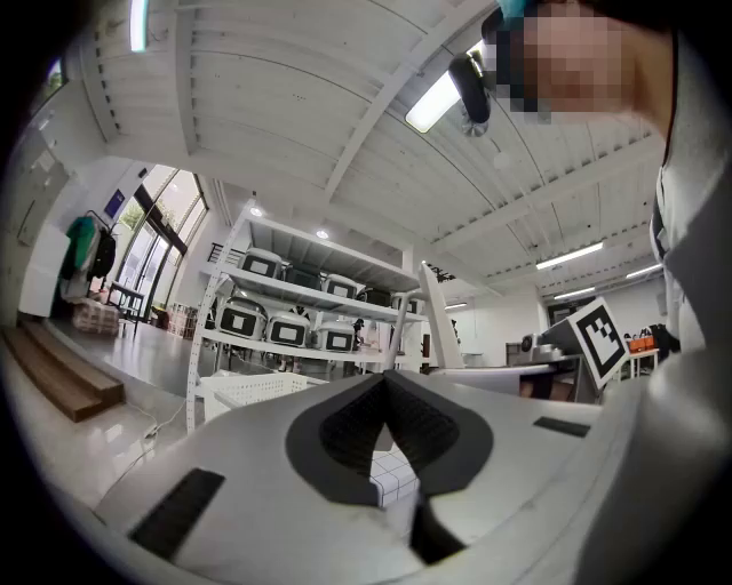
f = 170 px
Tell me how far into the scene the surface at (x=247, y=367) sits, measured from the camera. Roughly is fine. Tell me briefly.

Depth: 2.6 metres.

Kindly provide the distance between the surface at (x=375, y=139) and the surface at (x=443, y=242). Roughly is fine. Tell me briefly.

1.9 metres or so.

From this vantage point, how far off is the surface at (x=443, y=242)? Roughly is fine. Tell me briefly.

The camera is 2.7 metres from the surface at (x=443, y=242).

Along the viewing direction, how far away is the surface at (x=230, y=218)? Roughly is fine. Tell me briefly.

4.5 metres, roughly.

